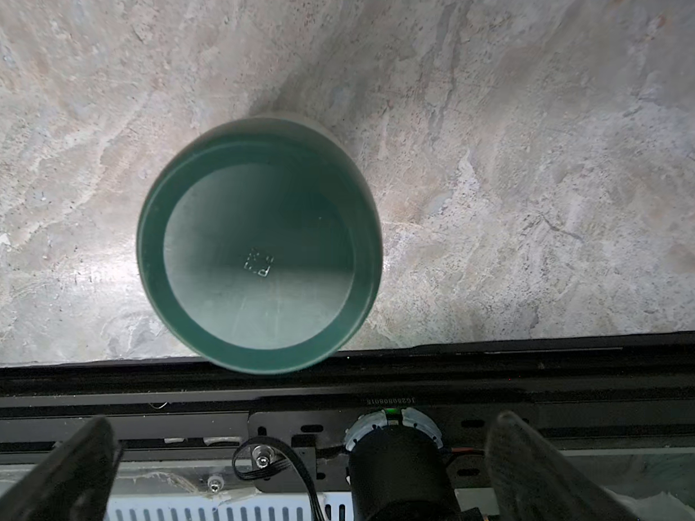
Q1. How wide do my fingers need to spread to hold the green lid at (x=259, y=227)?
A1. The green lid at (x=259, y=227): about 0.078 metres.

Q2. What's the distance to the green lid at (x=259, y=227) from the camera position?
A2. 0.117 metres or so.

